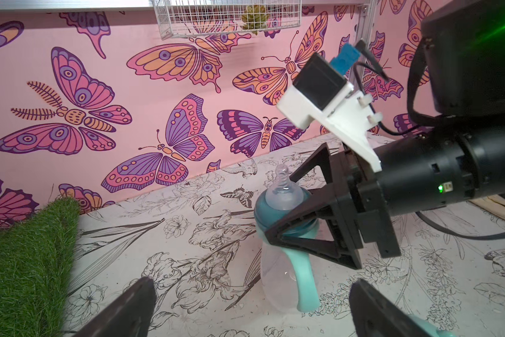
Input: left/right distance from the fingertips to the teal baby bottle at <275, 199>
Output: right by 2.2 cm
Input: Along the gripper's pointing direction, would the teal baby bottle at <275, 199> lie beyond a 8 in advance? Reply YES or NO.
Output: NO
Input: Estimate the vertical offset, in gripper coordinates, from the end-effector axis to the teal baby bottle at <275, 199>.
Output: down by 2.4 cm
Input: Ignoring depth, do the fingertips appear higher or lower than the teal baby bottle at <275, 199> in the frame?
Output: lower
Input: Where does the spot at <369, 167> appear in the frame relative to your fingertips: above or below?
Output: above
